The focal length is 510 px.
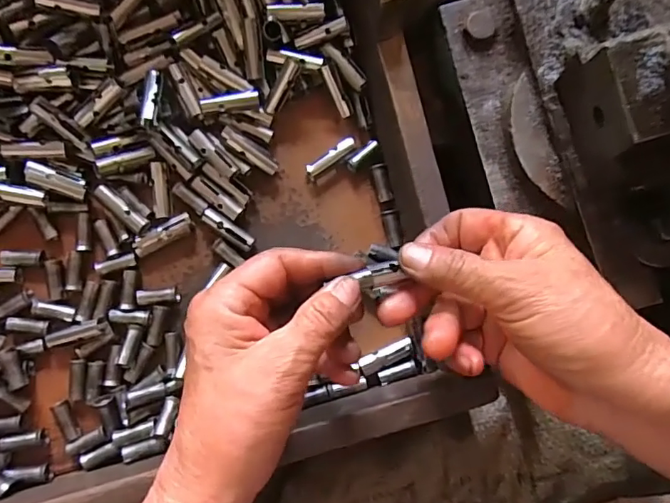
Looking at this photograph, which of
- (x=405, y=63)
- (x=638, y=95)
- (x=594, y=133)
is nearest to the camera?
(x=638, y=95)

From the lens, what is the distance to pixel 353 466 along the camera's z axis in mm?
329

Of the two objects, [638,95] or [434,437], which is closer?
[638,95]

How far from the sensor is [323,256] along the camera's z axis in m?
0.252

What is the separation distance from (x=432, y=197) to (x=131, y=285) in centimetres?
19.4

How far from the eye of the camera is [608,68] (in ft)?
0.802

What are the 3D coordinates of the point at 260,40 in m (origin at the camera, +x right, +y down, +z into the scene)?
(-0.048, -0.136, 0.326)

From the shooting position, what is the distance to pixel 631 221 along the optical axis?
0.953ft

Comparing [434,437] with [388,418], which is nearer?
[388,418]

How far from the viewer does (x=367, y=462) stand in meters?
0.328

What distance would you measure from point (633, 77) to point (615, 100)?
12 millimetres

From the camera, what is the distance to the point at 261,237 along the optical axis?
13.20 inches

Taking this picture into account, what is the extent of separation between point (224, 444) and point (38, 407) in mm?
177

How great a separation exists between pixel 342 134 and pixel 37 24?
0.200m

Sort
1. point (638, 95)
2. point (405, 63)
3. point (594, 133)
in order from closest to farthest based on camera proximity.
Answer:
point (638, 95) < point (594, 133) < point (405, 63)

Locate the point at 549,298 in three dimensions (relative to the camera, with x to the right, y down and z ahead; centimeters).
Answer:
(9.0, 2.0, 21.5)

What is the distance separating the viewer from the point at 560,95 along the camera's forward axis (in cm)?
29.8

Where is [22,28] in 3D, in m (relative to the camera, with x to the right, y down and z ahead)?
(-0.187, -0.133, 0.301)

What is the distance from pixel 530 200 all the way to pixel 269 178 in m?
0.169

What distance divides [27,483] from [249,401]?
0.187 m

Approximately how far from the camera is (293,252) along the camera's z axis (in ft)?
0.814

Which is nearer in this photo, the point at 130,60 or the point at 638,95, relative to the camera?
the point at 638,95

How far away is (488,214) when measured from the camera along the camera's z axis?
264 millimetres
